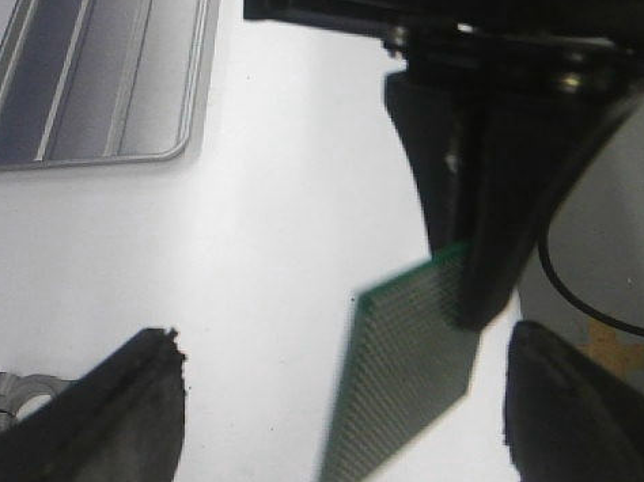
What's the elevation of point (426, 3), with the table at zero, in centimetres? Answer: 21.0 centimeters
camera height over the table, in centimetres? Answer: 31.9 centimeters
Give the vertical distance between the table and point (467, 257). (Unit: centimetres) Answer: 16.7 centimeters
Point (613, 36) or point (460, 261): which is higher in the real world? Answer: point (613, 36)
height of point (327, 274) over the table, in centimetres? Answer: 0.0 centimeters
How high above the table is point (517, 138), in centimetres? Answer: 20.1 centimeters
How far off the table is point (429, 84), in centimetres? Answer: 20.4 centimeters
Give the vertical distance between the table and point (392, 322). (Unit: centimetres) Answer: 17.9 centimeters
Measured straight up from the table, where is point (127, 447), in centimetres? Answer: 22.8 centimeters
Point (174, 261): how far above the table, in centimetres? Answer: 0.0 centimeters
